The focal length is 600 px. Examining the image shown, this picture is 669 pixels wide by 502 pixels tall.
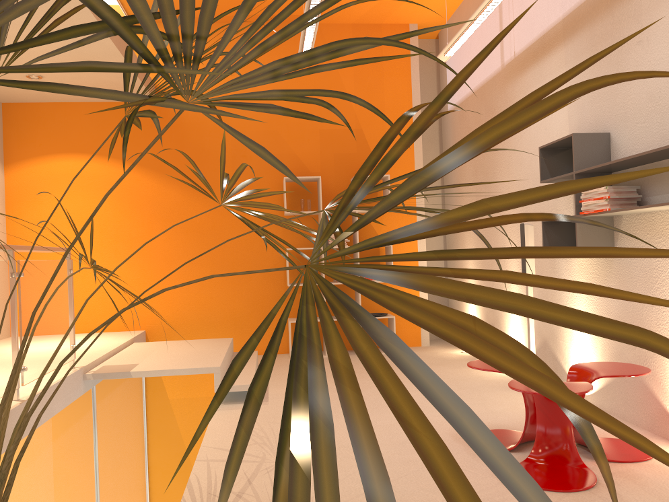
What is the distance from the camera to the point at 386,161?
96 centimetres

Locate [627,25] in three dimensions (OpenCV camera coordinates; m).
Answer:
(1.78, -1.37, 3.63)

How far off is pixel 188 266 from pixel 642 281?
188 inches

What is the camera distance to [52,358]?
1.77 meters

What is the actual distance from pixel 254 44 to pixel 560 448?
2.70 meters

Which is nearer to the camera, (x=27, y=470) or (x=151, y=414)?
(x=27, y=470)

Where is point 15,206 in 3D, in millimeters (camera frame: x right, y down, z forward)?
(-3547, -490, 6613)

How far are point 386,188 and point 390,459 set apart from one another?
6.16ft

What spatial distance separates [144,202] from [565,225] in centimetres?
456

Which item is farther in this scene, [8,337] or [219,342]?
[219,342]

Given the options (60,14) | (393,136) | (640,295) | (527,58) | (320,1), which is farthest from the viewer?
(527,58)

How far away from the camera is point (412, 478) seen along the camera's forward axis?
2.95 m

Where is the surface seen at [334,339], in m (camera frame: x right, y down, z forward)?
(0.00, 0.12, 0.78)

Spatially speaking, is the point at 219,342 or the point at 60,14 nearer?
the point at 60,14

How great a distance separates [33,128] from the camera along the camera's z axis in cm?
664

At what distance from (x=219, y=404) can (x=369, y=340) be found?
0.21 meters

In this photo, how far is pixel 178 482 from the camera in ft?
22.2

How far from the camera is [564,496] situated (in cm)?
268

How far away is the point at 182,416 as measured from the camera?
6.79 meters

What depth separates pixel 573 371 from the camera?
3.34 meters

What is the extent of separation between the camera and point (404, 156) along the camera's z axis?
7106 millimetres

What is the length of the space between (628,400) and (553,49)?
8.55ft

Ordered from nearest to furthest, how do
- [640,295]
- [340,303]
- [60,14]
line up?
[640,295] < [340,303] < [60,14]
